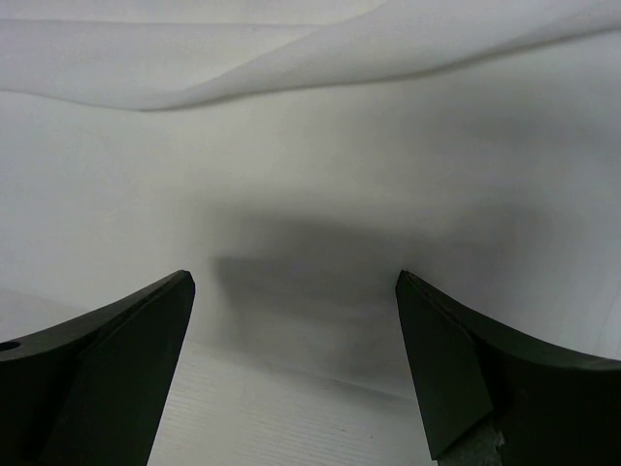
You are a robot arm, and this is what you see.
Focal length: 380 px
Input: Please compare the spot at column 76, row 90 and the spot at column 23, row 328 and say which is nearer to the camera.
Output: That would be the spot at column 76, row 90.
Input: I need the actual distance from the spot at column 142, row 319 to the spot at column 321, row 219, not the on-screen one.
Output: approx 75 millimeters
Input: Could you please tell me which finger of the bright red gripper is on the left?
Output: The gripper fingers are actually black rather than bright red, and one of them is on the left.
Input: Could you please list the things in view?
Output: A piece of pale fabric and two dark gripper fingers are in view.
Input: How distant is the spot at column 162, row 183 from the point @ column 341, row 146?
Output: They're about 79 millimeters apart.
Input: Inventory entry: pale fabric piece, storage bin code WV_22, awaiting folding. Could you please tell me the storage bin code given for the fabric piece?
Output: WV_22
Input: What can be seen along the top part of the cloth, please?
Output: Soft, overlapping folds
